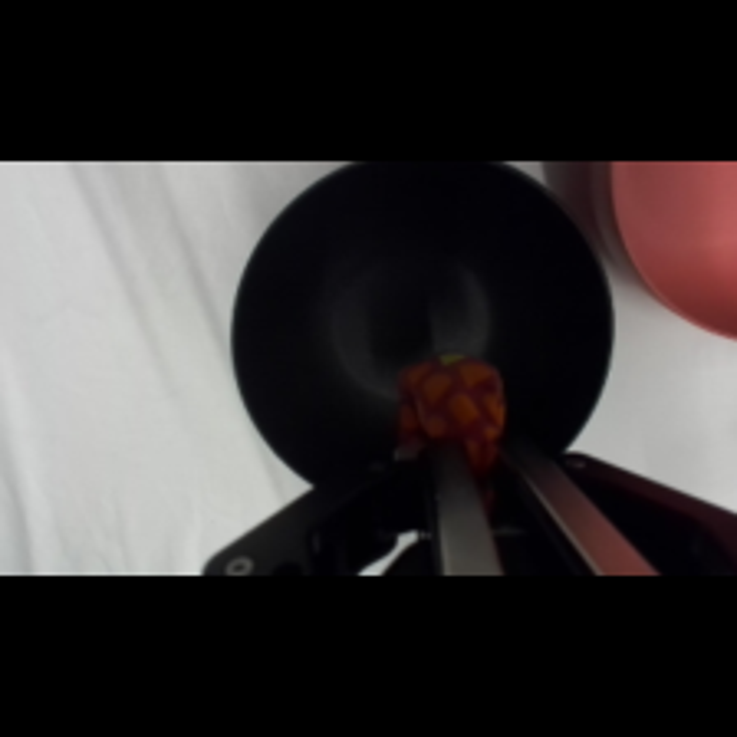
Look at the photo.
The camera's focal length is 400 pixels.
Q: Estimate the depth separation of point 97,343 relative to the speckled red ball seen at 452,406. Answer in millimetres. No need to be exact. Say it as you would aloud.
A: One hundred thirty-one millimetres.
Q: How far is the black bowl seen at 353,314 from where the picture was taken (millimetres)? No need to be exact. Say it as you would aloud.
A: Two hundred thirty-nine millimetres.
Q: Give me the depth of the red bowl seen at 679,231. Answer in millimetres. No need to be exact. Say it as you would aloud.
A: Two hundred seventeen millimetres.
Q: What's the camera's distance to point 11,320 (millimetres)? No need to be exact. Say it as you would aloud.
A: Two hundred fifty-two millimetres.
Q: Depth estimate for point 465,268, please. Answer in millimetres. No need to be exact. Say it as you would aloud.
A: Two hundred twenty-nine millimetres.
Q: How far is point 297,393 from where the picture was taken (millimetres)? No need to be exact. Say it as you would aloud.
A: Two hundred twenty-two millimetres.
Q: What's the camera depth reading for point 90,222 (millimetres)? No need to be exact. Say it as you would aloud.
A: Two hundred thirty-two millimetres.
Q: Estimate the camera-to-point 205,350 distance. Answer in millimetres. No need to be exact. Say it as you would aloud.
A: Two hundred fifty-two millimetres.
